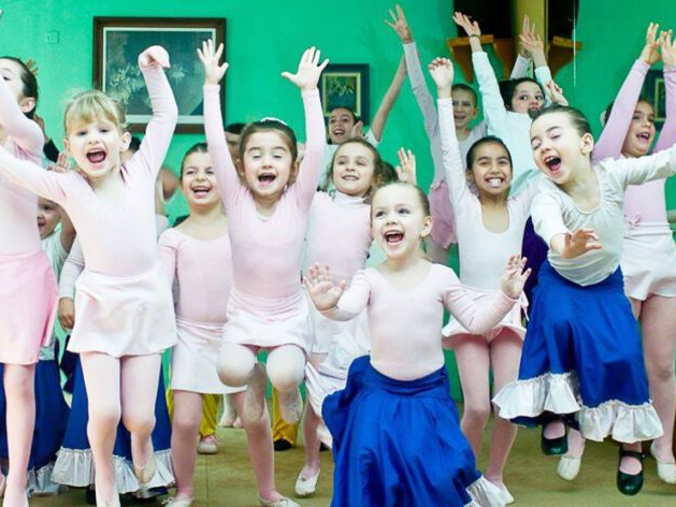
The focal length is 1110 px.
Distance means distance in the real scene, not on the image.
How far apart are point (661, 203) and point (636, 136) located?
0.26m

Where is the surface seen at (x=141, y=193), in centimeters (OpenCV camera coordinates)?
(-58, -18, 326)

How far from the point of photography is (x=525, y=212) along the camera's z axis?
12.5ft

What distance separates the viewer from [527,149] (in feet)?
14.8

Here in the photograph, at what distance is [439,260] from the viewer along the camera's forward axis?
15.9 ft

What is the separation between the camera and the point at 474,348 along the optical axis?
3.65m

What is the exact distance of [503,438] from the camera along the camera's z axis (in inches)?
146

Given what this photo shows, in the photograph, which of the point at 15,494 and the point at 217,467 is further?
the point at 217,467

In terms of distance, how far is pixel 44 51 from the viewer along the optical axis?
5.60m

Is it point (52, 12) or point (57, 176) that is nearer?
point (57, 176)

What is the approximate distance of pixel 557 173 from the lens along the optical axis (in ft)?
10.8

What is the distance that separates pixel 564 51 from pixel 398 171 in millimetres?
1751

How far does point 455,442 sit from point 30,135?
1.54 metres

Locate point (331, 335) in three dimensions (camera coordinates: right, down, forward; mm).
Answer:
(-23, 290, 3917)

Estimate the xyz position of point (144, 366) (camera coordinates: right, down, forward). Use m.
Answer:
(-0.56, 0.33, 3.21)

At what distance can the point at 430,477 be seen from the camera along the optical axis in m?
3.00

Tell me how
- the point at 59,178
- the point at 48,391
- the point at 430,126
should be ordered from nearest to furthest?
the point at 59,178 → the point at 48,391 → the point at 430,126

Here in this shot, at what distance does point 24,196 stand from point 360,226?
3.78ft

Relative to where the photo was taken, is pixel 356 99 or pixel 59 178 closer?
pixel 59 178

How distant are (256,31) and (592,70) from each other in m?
1.79

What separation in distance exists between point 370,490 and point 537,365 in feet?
2.10

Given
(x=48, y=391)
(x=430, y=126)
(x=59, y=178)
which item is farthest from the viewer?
(x=430, y=126)

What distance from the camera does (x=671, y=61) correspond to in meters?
3.86
